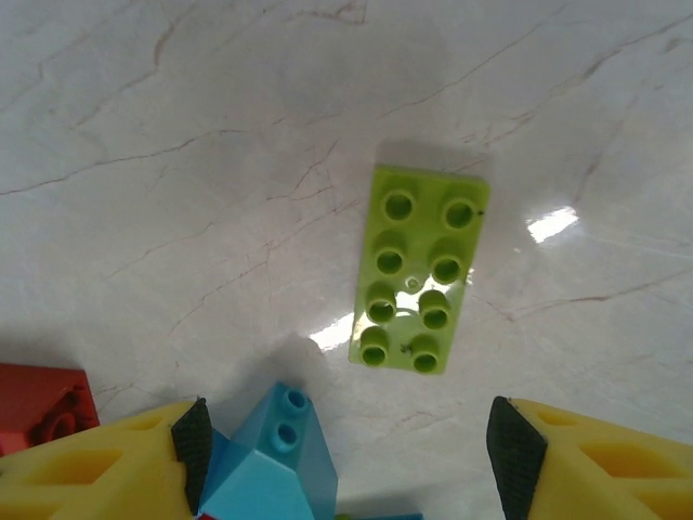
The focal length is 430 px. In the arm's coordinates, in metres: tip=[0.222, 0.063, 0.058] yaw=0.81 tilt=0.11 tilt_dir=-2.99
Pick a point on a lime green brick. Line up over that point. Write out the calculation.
Lime green brick: at (420, 268)
Spot straight below the gripper: (359, 319)
Error right in the picture ≈ 0.017 m
Error up in the picture ≈ 0.019 m
Picture right, in the arm's axes = (cos(yaw), sin(yaw)) = (cos(0.81), sin(0.81)) = (0.689, 0.724)
Picture up, in the arm's axes = (-sin(yaw), cos(yaw)) = (-0.724, 0.689)
Move = error right * picture right + error up * picture up = 0.017 * (0.689, 0.724) + 0.019 * (-0.724, 0.689) = (-0.002, 0.025) m
Goal = tip + move = (0.222, 0.063) + (-0.002, 0.025) = (0.220, 0.088) m
Distance to move = sqrt((-0.002)^2 + 0.025^2) = 0.025 m
Already lined up (within 0.02 m)? 0.025 >= 0.02, so no
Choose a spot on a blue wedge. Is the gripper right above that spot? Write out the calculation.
Blue wedge: at (265, 471)
Spot straight below the gripper: (359, 319)
Error right in the picture ≈ -0.028 m
Error up in the picture ≈ -0.043 m
Picture right, in the arm's axes = (cos(yaw), sin(yaw)) = (cos(0.81), sin(0.81)) = (0.689, 0.724)
Picture up, in the arm's axes = (-sin(yaw), cos(yaw)) = (-0.724, 0.689)
Move = error right * picture right + error up * picture up = -0.028 * (0.689, 0.724) + (-0.043) * (-0.724, 0.689) = (0.012, -0.050) m
Goal = tip + move = (0.222, 0.063) + (0.012, -0.050) = (0.234, 0.013) m
Distance to move = sqrt(0.012^2 + (-0.050)^2) = 0.051 m
Lined up (within 0.02 m)? 0.051 >= 0.02, so no
